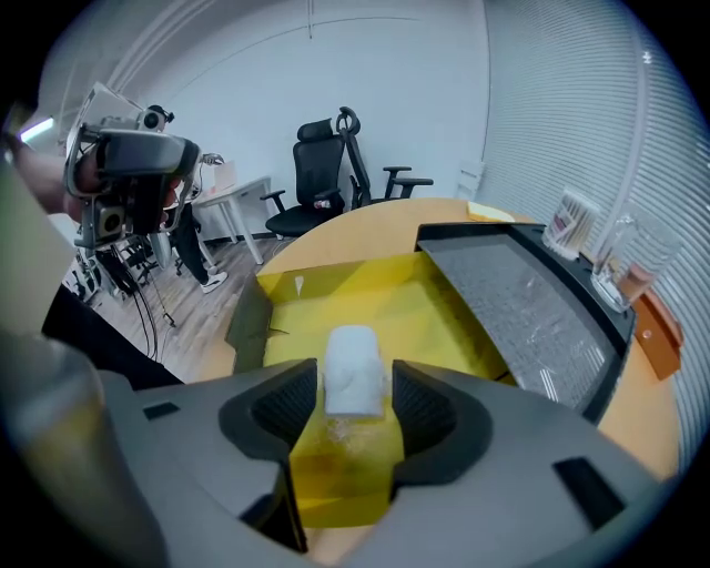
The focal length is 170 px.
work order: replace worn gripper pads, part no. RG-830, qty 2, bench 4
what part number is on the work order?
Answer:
RG-830
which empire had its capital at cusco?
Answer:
the inca empire had its capital at cusco.
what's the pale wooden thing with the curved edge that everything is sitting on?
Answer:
that's a round table with a light wood top.
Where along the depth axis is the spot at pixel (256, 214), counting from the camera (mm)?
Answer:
1726 millimeters
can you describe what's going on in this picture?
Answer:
a gripper is holding a small white object over an open container with a yellow inside, set on a wooden surface. around it is an office-like room with black chairs, a white desk and blinds on the right. someone on the left is holding another handheld device.
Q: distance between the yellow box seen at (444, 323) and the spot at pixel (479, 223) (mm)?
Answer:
128 millimeters
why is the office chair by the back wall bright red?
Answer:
it isn't red, the office chair by the back wall is black.
